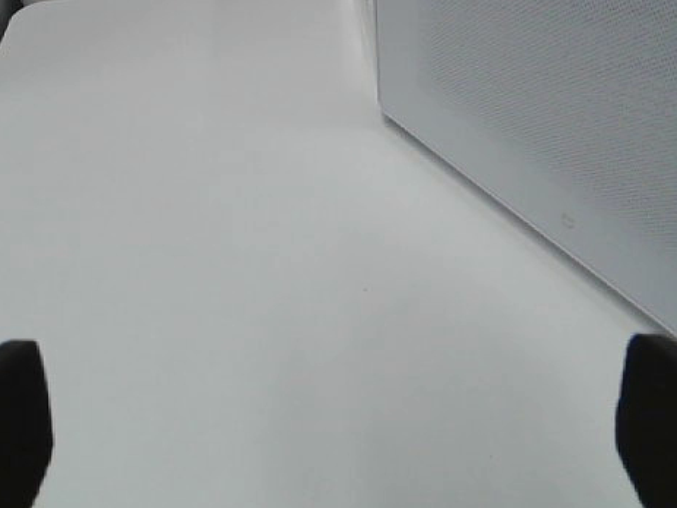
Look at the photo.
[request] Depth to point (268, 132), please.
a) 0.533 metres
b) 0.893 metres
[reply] a) 0.533 metres
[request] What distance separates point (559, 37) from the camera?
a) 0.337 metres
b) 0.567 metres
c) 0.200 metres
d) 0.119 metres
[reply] a) 0.337 metres
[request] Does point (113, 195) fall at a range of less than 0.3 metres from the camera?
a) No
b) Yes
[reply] a) No
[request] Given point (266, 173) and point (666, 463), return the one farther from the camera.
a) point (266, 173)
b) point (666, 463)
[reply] a) point (266, 173)
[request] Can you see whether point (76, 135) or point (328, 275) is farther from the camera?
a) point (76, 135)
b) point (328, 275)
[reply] a) point (76, 135)
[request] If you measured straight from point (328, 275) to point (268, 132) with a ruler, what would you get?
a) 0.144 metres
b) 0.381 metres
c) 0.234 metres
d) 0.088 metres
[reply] a) 0.144 metres
